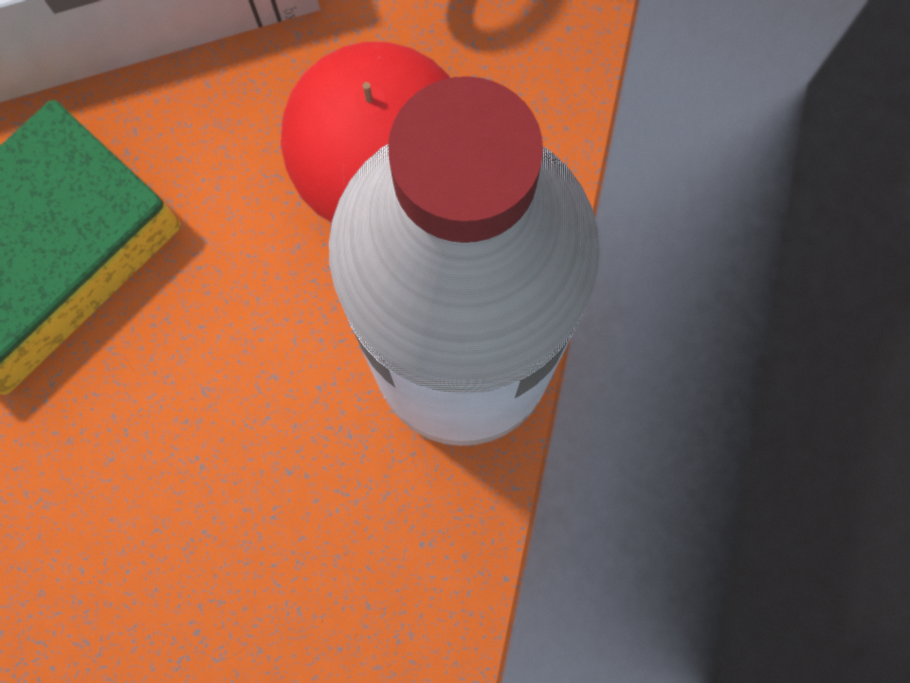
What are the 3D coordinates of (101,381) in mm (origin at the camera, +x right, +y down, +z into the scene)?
(-138, 16, 382)

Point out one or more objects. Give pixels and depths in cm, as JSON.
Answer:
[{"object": "bottle", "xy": [464, 281], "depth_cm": 21.4}]

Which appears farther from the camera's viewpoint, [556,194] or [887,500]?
[887,500]

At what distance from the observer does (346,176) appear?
33.9 cm

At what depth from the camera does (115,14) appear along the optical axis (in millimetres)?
377

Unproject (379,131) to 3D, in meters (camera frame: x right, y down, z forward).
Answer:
(-0.026, -0.072, 0.335)

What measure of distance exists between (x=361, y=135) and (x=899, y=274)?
72.7 centimetres

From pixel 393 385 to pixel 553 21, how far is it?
0.676 feet

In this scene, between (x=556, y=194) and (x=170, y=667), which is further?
(x=170, y=667)

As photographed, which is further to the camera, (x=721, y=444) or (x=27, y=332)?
(x=721, y=444)

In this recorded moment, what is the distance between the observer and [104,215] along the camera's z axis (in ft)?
1.198

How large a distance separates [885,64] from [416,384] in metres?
1.002

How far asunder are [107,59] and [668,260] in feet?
3.430

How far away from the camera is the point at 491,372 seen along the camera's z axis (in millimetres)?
239

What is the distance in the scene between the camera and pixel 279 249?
393 mm

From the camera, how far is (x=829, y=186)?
3.895 feet

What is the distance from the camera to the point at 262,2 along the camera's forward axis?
39.8 cm

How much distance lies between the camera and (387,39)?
41.4 centimetres
